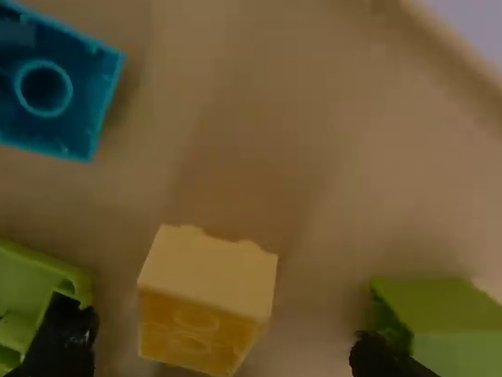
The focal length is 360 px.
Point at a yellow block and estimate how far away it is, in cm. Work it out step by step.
Pixel: (205, 296)
Edges: (136, 283), (267, 319)
Apparent span = sqrt((267 - 136)**2 + (319 - 283)**2) = 136 px
Physical span ~ 3.3 cm
Depth = focal length * physical span / apparent span = 360 * 3.3 / 136 = 8.7 cm
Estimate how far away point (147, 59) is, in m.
0.10
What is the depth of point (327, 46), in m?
0.10
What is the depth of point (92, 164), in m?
0.12
